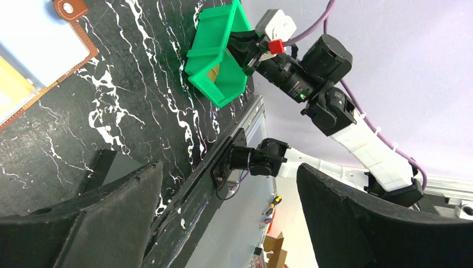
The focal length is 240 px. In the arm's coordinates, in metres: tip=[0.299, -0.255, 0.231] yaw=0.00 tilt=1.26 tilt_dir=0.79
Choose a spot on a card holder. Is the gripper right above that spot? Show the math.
Card holder: pixel (22, 77)
Going straight down, the gripper lands at: (32, 141)
Gap right in the picture: about -0.007 m
Gap up in the picture: about 0.061 m
Picture right, in the arm's axes = (cos(yaw), sin(yaw)) = (cos(0.00), sin(0.00)) = (1.000, 0.000)
Picture up, in the arm's axes = (-sin(yaw), cos(yaw)) = (0.000, 1.000)
Move = gap right * picture right + gap up * picture up = -0.007 * (1.000, 0.000) + 0.061 * (0.000, 1.000) = (-0.007, 0.061) m
New position = tip + move = (0.299, -0.255) + (-0.007, 0.061) = (0.292, -0.194) m
Length of the move = sqrt((-0.007)^2 + 0.061^2) = 0.061 m
Lined up (within 0.02 m)? 0.061 >= 0.02, so no
